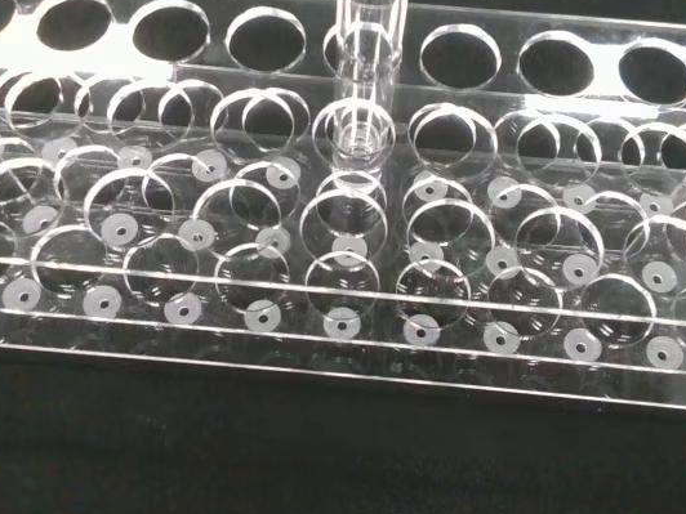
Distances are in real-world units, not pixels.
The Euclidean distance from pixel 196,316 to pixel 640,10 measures 19.5cm.
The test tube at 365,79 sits 19.2cm from the camera.
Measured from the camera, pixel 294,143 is 20.3cm away.
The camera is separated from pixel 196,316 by 23.5cm.
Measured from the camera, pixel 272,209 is 20.8cm away.
